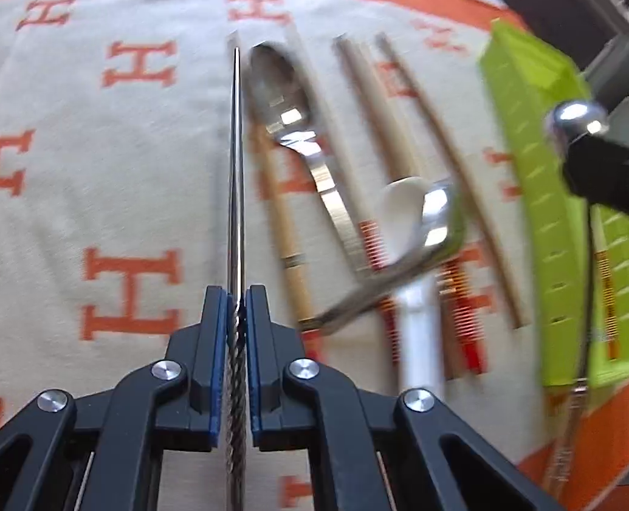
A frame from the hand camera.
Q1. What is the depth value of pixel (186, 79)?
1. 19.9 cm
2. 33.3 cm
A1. 1.

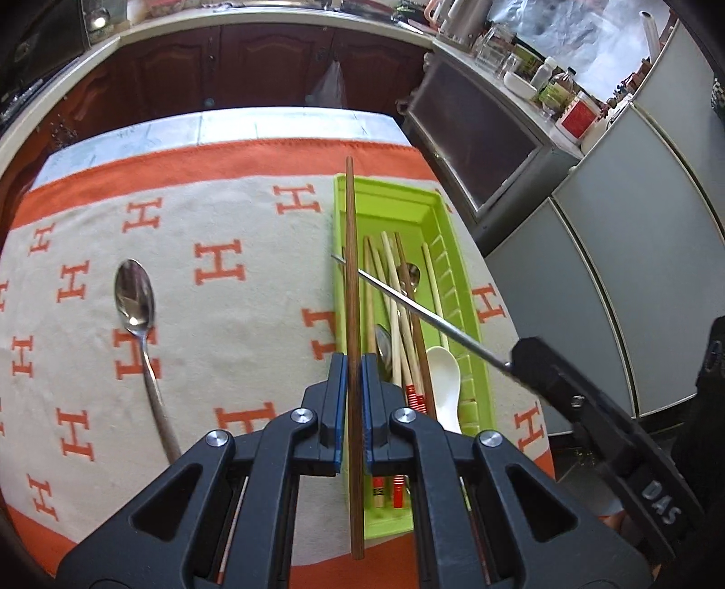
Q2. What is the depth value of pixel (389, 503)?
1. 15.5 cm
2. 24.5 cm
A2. 1.

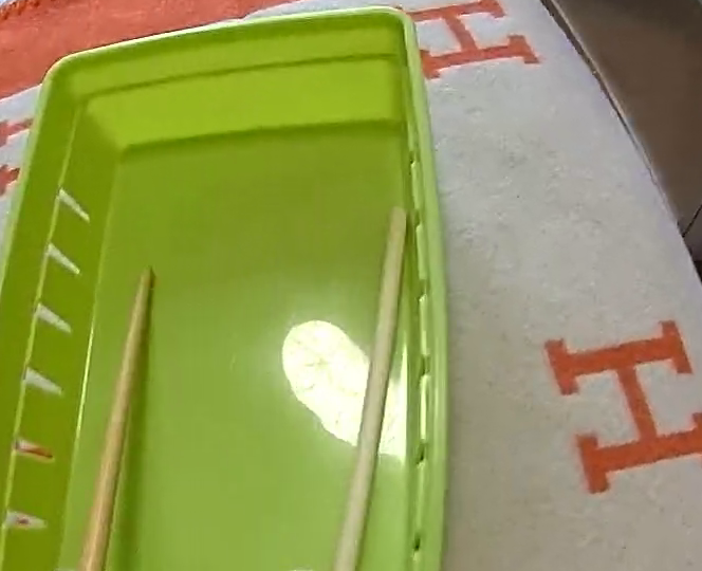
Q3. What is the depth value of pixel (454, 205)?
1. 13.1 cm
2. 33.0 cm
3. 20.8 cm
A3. 3.

